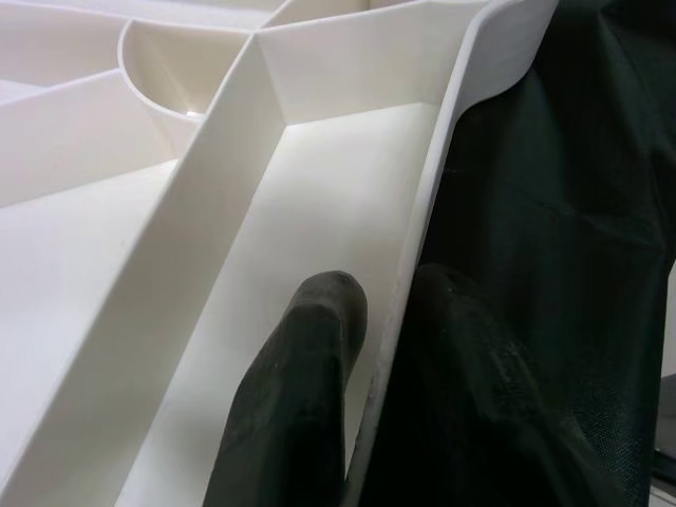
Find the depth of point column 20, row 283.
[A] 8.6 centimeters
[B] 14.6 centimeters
[B] 14.6 centimeters
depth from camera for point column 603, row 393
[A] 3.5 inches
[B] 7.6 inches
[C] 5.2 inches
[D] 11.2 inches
[A] 3.5 inches
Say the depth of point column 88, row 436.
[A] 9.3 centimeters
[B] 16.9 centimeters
[A] 9.3 centimeters
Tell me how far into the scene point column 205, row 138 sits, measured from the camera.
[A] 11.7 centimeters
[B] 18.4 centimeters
[A] 11.7 centimeters
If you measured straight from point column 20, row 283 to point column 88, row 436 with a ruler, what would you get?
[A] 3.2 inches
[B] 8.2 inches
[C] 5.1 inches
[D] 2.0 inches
[A] 3.2 inches
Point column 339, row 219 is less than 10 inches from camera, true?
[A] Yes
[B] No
[A] Yes
